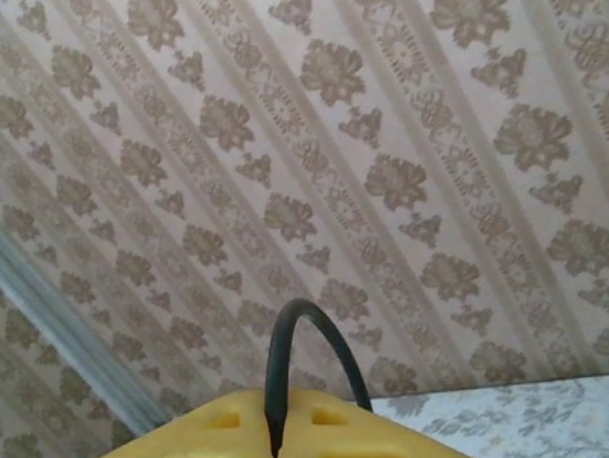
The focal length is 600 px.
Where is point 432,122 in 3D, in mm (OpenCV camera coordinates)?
(122, -102, 574)

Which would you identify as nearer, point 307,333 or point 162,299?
point 307,333

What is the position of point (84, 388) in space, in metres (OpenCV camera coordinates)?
(-0.374, 0.271, 1.005)

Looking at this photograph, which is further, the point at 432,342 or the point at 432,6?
the point at 432,342

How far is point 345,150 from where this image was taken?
24.51 inches

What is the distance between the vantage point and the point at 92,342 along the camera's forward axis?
3.279ft

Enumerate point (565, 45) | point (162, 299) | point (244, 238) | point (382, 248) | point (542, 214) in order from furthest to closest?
point (162, 299) → point (244, 238) → point (382, 248) → point (542, 214) → point (565, 45)

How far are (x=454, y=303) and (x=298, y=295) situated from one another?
19.6 cm

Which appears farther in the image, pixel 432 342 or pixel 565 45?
pixel 432 342

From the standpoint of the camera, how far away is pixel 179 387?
100.8 cm

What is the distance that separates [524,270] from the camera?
645 millimetres

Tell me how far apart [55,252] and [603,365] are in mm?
751

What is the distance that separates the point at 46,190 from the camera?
81.4cm

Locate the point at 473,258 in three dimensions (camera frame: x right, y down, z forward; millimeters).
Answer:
(181, 31, 656)

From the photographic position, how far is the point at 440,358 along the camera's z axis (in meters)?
0.764

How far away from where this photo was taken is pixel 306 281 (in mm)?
761

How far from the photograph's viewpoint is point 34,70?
2.254ft

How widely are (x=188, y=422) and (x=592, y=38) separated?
509 millimetres

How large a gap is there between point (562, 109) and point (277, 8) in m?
0.272

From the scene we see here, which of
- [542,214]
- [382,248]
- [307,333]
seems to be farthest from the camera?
[307,333]

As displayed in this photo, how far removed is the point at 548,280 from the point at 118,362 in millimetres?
716

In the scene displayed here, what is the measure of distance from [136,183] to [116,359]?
0.407 meters

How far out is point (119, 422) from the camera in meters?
1.045
